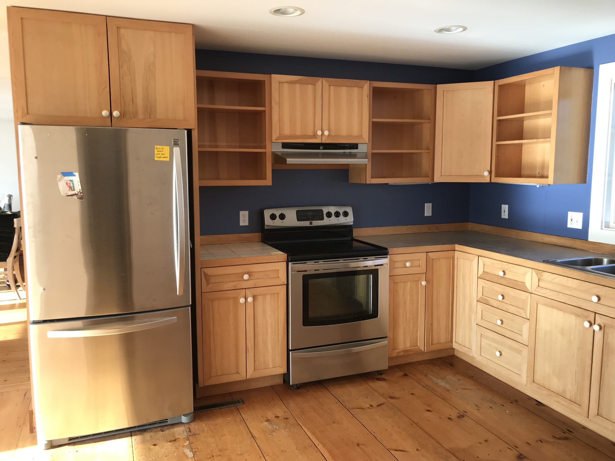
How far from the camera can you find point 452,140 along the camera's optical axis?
363 centimetres

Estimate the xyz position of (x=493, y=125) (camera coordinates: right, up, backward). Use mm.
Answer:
(1371, 770, -3521)

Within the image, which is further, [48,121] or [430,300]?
[430,300]

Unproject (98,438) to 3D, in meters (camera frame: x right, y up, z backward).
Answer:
(-1.15, -1.15, -2.63)

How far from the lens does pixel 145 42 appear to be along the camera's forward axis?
260cm

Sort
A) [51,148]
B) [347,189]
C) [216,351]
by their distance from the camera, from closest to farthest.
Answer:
[51,148] → [216,351] → [347,189]

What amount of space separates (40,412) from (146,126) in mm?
1617

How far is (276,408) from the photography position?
2.94m

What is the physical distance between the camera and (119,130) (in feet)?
8.09

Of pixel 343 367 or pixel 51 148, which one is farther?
pixel 343 367

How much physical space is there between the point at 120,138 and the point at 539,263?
2453mm

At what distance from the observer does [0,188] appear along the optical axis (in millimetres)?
9016

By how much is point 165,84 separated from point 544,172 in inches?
102

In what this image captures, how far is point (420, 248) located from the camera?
11.3ft

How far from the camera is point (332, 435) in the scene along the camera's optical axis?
2.63 metres

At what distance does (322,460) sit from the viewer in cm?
240

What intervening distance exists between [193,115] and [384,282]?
167 centimetres

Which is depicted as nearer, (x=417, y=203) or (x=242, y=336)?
(x=242, y=336)

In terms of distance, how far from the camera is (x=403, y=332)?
3.47 m

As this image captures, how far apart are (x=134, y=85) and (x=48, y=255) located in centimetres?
100

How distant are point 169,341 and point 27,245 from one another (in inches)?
34.8

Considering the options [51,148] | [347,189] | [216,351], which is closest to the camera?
[51,148]

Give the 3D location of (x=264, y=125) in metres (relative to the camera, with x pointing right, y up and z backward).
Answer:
(-0.29, 0.72, -3.27)
